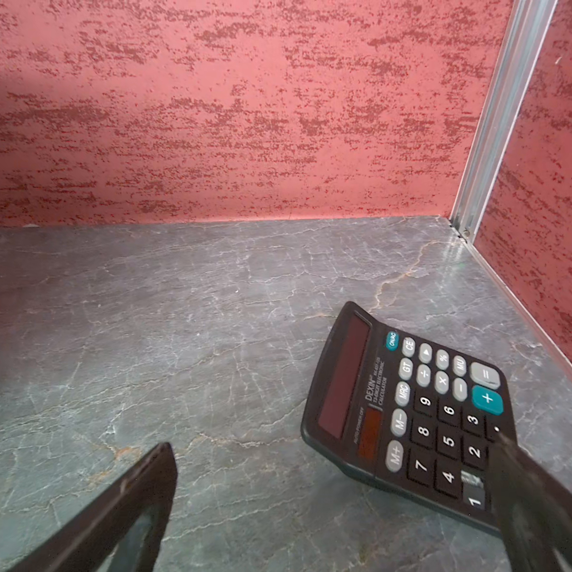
how much further does the gripper need to advance to be level with the calculator at column 407, row 408 Estimated 4.0in.
Align with the calculator at column 407, row 408: left or right? I'm going with right.
